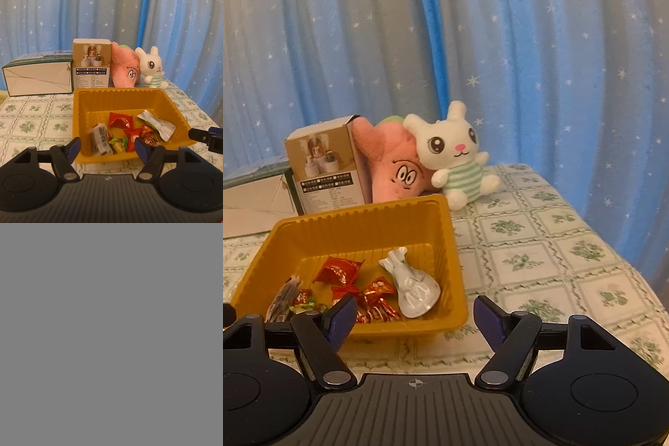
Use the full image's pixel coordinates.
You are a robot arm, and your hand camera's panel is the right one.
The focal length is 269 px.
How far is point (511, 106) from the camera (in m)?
0.561
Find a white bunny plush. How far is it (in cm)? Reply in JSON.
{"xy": [452, 156], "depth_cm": 43.8}
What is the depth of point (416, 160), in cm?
48.3
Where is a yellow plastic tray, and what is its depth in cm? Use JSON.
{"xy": [358, 224], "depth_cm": 38.7}
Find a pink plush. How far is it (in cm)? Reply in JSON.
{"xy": [394, 166], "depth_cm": 48.3}
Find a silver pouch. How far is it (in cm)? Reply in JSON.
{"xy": [412, 281], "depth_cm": 30.5}
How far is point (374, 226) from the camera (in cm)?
38.8
